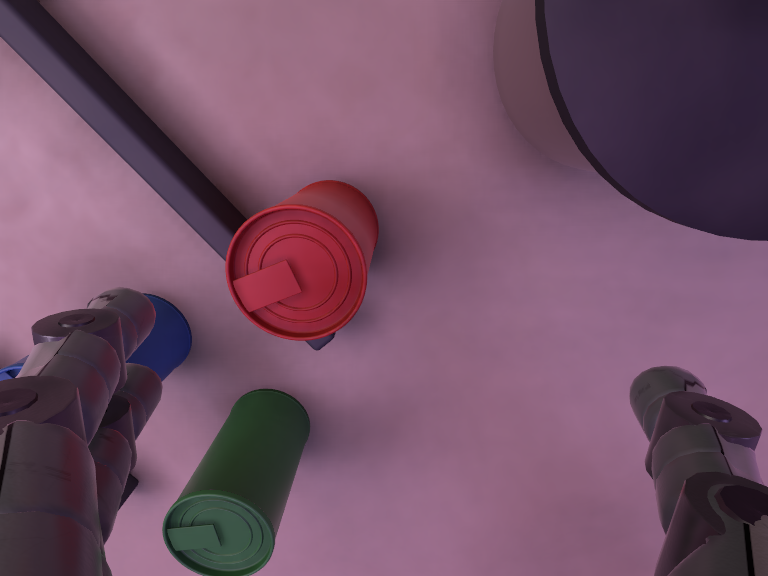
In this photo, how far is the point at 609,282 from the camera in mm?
257

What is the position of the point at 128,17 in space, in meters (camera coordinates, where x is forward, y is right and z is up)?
(0.222, -0.127, 0.134)

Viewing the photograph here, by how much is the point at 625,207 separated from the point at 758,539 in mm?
210

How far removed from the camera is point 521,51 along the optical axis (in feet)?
0.552

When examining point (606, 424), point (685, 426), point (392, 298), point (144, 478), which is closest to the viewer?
point (685, 426)

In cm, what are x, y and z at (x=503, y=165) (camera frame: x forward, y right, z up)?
(23.8, 6.4, 6.5)

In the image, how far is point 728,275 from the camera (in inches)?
9.94

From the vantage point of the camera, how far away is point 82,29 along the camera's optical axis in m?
0.224

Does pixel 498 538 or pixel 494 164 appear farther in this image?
pixel 498 538

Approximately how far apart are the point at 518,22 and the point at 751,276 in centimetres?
20.1

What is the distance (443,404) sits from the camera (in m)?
0.287

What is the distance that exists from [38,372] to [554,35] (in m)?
0.132

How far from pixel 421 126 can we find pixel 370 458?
0.702 ft

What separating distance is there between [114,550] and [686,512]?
0.405 metres

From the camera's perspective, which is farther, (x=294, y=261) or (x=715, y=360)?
(x=715, y=360)

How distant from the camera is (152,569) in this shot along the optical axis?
346 millimetres

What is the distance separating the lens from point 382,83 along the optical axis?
0.227 metres

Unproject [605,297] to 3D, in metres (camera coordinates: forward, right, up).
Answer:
(0.260, 0.129, -0.006)

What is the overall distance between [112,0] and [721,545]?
29.8cm

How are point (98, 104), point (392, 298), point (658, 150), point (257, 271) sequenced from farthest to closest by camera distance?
point (392, 298), point (98, 104), point (257, 271), point (658, 150)

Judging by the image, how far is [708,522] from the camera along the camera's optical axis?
0.068 m

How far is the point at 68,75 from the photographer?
8.02 inches

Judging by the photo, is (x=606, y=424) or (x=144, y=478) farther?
(x=144, y=478)
